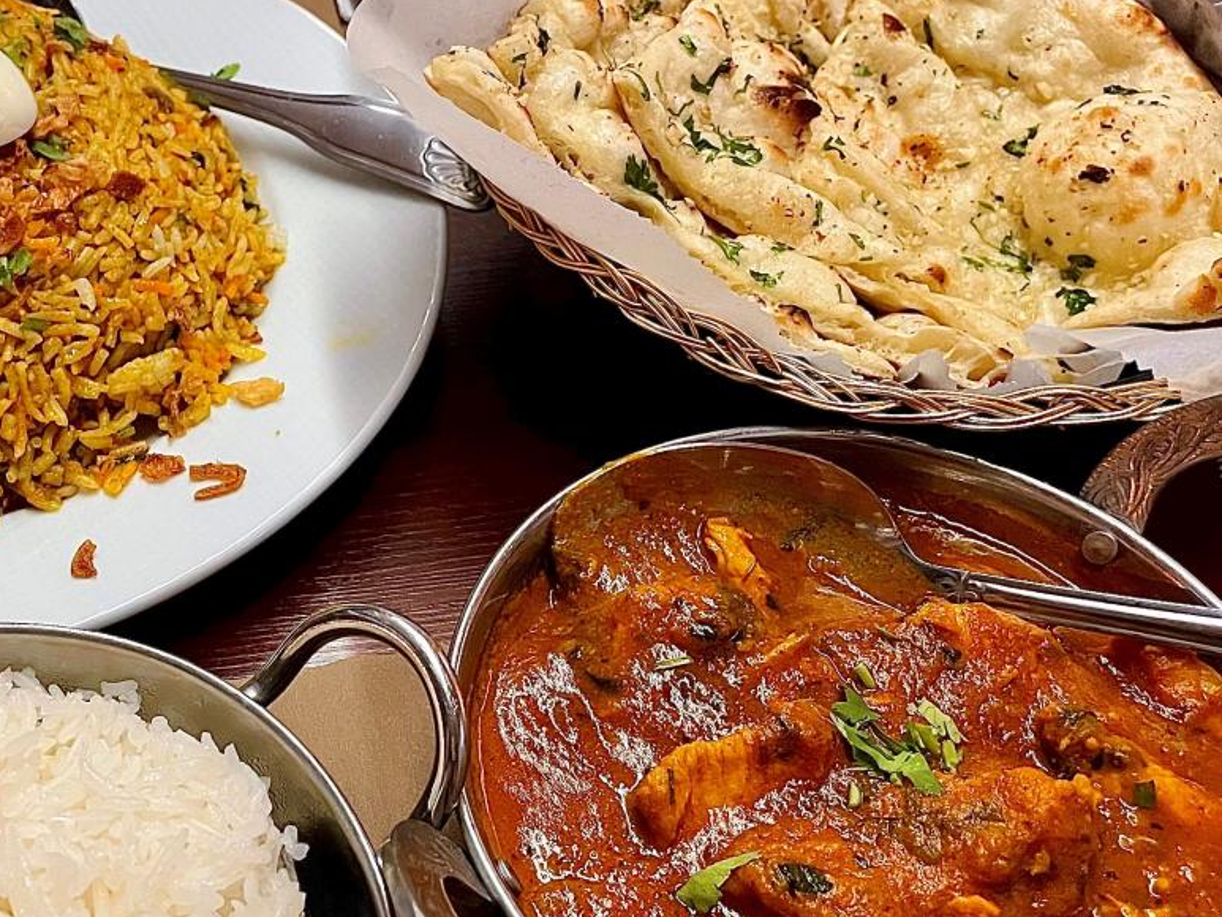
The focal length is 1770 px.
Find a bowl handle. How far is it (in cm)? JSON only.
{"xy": [419, 663], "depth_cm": 31.2}
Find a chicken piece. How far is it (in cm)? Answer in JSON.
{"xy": [924, 868], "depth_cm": 32.5}
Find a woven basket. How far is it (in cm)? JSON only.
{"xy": [813, 377], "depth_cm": 39.5}
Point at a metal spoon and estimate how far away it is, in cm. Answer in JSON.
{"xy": [280, 109], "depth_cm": 49.7}
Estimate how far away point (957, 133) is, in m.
0.49
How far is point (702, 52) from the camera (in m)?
0.47
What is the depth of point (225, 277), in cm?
46.1
